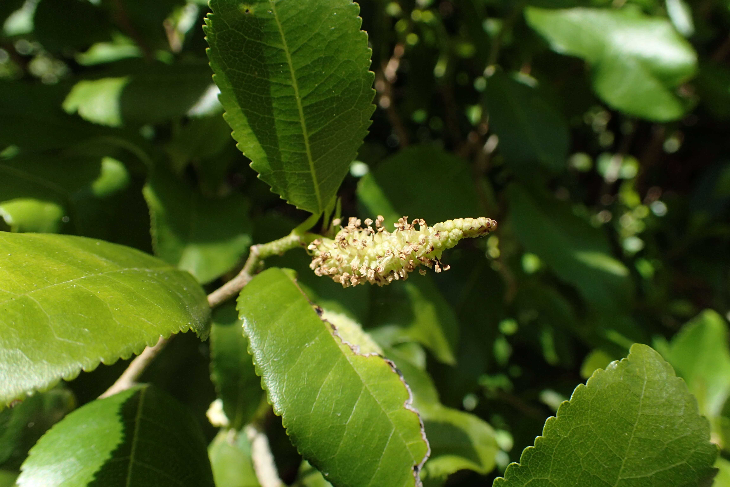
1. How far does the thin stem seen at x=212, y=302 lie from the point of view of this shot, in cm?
12.9 cm from the camera.
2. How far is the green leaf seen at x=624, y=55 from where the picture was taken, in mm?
About 192 mm.
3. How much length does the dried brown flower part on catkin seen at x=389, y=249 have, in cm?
Estimated 3.0 cm.
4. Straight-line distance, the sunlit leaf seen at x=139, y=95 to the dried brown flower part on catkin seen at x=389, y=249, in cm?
It's about 8.5 cm.
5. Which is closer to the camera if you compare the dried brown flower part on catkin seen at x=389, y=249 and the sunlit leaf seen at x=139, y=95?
The dried brown flower part on catkin is in front.
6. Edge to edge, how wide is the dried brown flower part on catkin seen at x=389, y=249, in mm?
That'd be about 10 mm.
